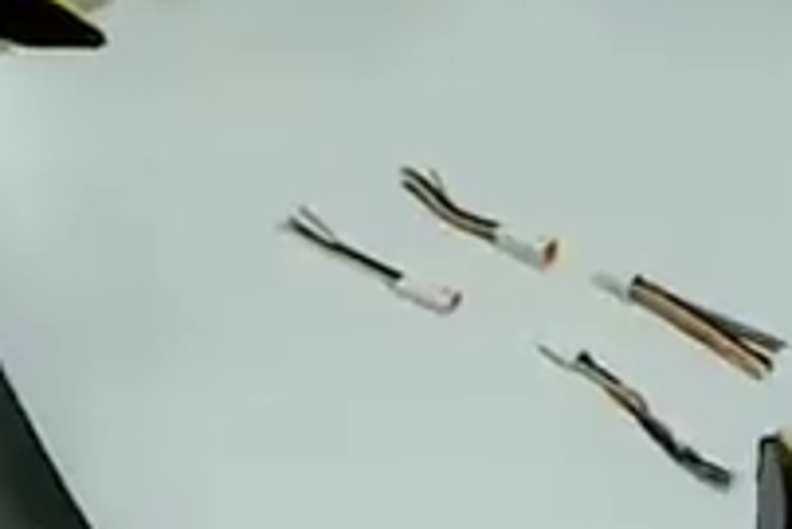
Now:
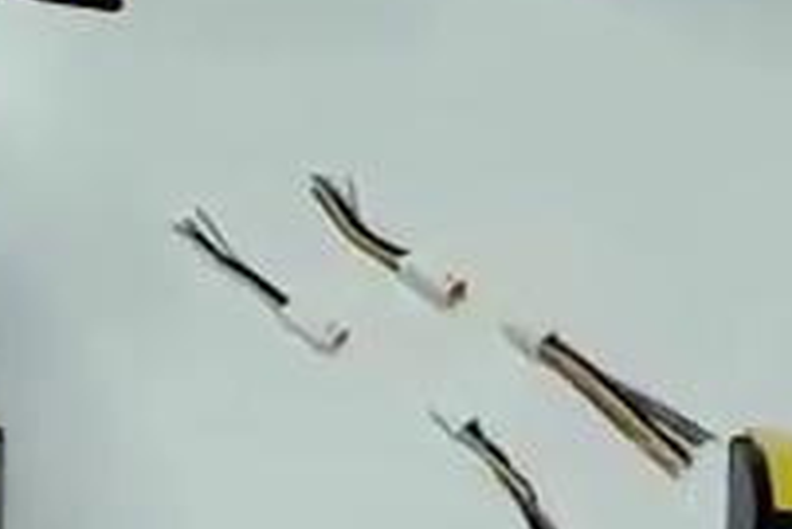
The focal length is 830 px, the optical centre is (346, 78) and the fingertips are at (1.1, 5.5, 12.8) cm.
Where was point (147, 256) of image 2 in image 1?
[257, 252]
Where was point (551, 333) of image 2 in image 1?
[636, 277]
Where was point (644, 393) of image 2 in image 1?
[727, 317]
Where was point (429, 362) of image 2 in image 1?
[534, 311]
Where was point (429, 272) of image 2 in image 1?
[523, 238]
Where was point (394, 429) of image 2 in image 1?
[507, 368]
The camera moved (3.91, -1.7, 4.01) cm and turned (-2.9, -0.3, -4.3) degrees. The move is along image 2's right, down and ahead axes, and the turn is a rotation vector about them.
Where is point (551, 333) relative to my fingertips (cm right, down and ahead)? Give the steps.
In image 1: (636, 277)
Lens distortion: large, but it has little effect on this depth
Corrected for the turn = (636, 277) rotated by (2.9, 0.3, 4.3) degrees = (624, 254)
Parallax in y = 254 - 333 = -79 px
Pixels from centre = 254 - 78 = 176 px
Depth = (focal length · move down - pixels from centre · move ahead) / parallax = (830 · (-1.7) - 176 · 4.01) / (-79) = (-1411 - 705.76) / (-79) = -2116.76 / (-79) = 26.8 cm
Right of the camera ≈ 7.0 cm
Down from the camera ≈ 8.7 cm
From the fingertips = (right, down, depth) - fingertips = (7.0, 8.7, 26.8) - (1.1, 5.5, 12.8) = (5.9, 3.2, 14.0) cm
Would the fingertips close on that exact spot? no
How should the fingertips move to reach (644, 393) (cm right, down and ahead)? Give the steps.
In image 1: (727, 317)
Lens distortion: large, but it has little effect on this depth
Corrected for the turn = (727, 317) rotated by (2.9, 0.3, 4.3) degrees = (710, 300)
Parallax in y = 300 - 393 = -93 px
Pixels from centre = 300 - 78 = 222 px
Depth = (focal length · move down - pixels from centre · move ahead) / parallax = (830 · (-1.7) - 222 · 4.01) / (-93) = (-1411 - 890.22) / (-93) = -2301.22 / (-93) = 24.7 cm
Right of the camera ≈ 9.8 cm
Down from the camera ≈ 10.4 cm
From the fingertips = (right, down, depth) - fingertips = (9.8, 10.4, 24.7) - (1.1, 5.5, 12.8) = (8.7, 4.9, 11.9) cm
Would the fingertips close on that exact spot? no
